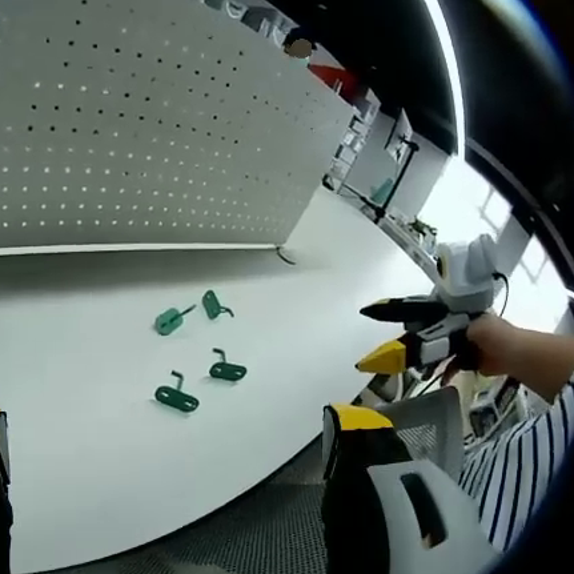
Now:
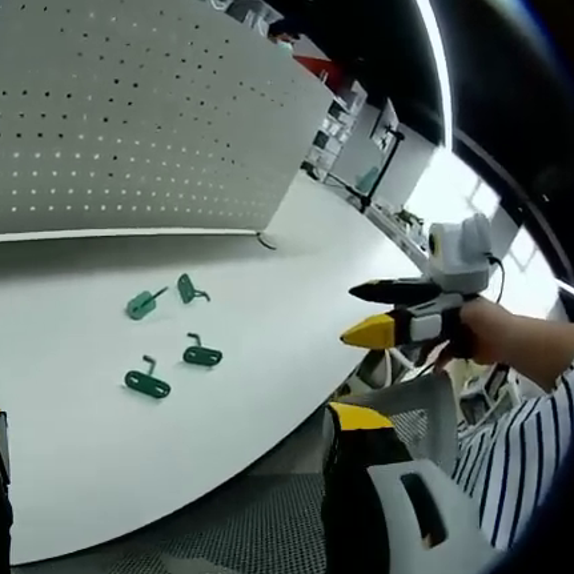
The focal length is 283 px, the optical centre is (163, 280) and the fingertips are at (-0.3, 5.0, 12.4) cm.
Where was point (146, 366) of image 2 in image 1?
[175, 380]
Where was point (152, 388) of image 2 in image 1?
[181, 402]
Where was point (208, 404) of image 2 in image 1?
[232, 418]
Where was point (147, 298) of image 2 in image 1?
[174, 315]
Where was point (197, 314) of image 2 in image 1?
[222, 330]
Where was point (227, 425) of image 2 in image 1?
[249, 438]
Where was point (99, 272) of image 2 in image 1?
[126, 287]
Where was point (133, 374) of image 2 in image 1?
[164, 389]
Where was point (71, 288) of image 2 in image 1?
[97, 303]
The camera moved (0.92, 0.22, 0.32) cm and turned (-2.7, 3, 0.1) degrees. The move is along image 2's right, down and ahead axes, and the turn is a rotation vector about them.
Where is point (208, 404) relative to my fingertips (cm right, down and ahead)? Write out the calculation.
Same point in image 1: (232, 418)
Lens distortion: too large to triangulate
Depth by eye: about 27.3 cm
Right of the camera: about 4.7 cm
Down from the camera: about 12.9 cm
Offset = (right, down, depth) - fingertips = (4.7, 12.9, 27.3) - (-0.3, 5.0, 12.4) = (5.0, 7.9, 14.9) cm
Between the fingers? no
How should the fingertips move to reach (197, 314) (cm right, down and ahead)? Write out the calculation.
Same point in image 1: (222, 330)
Lens distortion: small
With the camera's turn undone = (222, 330) rotated by (2.7, -3, -0.1) degrees = (206, 316)
Shift in x = 206 - 197 = 9 px, too small to triangulate
Depth by eye: about 36.6 cm
Right of the camera = (x - centre x) * depth / focal length = (197 - 163) * 36.6 / 283 = 4.4 cm
Down from the camera = (y - centre y) * depth / focal length = (314 - 280) * 36.6 / 283 = 4.4 cm
Offset = (right, down, depth) - fingertips = (4.4, 4.4, 36.6) - (-0.3, 5.0, 12.4) = (4.7, -0.6, 24.2) cm
Between the fingers? no
